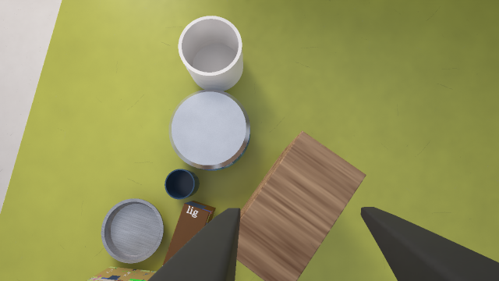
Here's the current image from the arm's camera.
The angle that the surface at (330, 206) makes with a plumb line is 90 deg.
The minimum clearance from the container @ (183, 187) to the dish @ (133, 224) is 24 mm.
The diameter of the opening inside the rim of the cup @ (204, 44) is 58 mm.
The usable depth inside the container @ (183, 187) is 27 mm.
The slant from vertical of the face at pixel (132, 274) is 0 deg.
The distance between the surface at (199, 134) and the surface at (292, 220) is 142 mm.
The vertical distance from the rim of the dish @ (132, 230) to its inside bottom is 8 mm.
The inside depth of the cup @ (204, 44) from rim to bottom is 50 mm.
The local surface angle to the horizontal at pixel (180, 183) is 0 deg.
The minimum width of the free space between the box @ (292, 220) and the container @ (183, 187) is 51 mm.
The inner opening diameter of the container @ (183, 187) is 28 mm.
